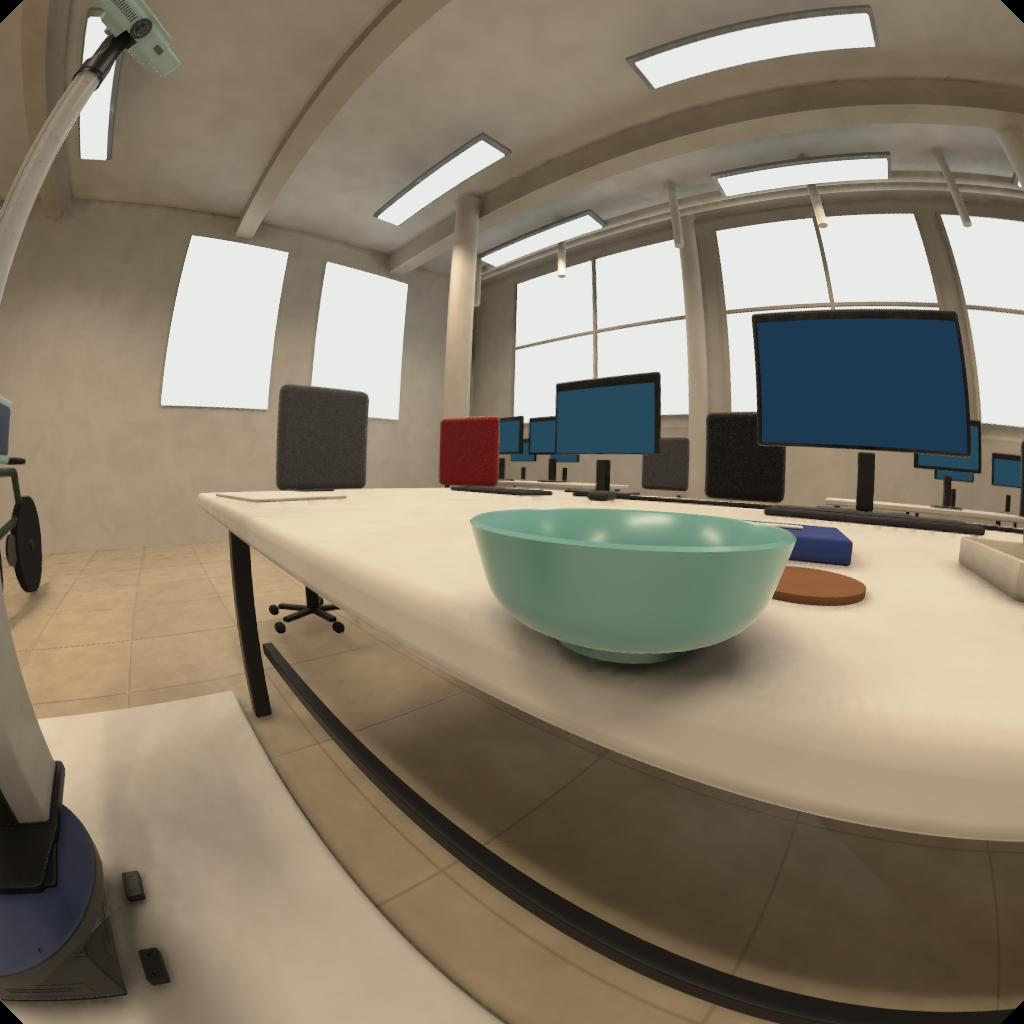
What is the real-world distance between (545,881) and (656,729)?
0.850m

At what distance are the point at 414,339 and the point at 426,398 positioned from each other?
0.965 metres

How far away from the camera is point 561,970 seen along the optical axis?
414 mm

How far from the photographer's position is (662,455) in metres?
3.598

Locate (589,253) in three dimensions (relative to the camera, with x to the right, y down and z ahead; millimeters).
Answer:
(1128, -3764, 5360)

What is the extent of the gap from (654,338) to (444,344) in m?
3.445

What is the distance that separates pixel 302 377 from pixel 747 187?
5.590m

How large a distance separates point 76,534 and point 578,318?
6.961m

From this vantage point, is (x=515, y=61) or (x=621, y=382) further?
(x=515, y=61)

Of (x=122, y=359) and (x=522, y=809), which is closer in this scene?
(x=522, y=809)

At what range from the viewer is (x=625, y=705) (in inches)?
5.31

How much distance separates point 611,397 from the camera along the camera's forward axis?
162.9 centimetres

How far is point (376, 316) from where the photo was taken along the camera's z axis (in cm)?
558.6

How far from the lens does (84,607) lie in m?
1.640

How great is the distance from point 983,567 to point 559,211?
18.708 ft

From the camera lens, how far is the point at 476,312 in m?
7.008

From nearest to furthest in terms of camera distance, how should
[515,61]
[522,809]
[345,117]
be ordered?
[522,809] → [515,61] → [345,117]

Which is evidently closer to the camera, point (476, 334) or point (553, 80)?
point (553, 80)

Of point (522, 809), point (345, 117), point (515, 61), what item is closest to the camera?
point (522, 809)

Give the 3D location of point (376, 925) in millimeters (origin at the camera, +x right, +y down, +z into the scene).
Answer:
(-234, 714, 461)

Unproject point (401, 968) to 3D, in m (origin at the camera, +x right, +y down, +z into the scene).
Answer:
(-0.175, 0.723, 0.377)

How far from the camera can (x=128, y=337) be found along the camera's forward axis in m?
3.165

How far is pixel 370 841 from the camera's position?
0.716 metres
